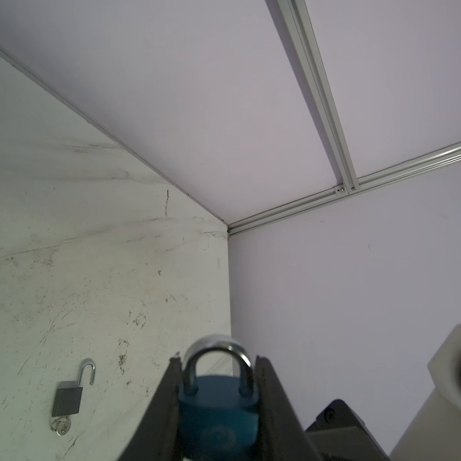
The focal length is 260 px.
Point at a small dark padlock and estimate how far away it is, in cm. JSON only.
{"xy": [67, 400], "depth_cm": 33.4}
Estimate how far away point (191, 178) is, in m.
0.68
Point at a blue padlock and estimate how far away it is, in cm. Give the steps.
Location: (218, 400)
Opposite edges: (178, 397), (259, 397)
Apparent span = 259 - 178 = 81 px
Physical span ≈ 2.4 cm
Depth = focal length * physical span / apparent span = 260 * 2.4 / 81 = 7.7 cm
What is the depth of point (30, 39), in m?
0.39
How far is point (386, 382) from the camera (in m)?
0.56
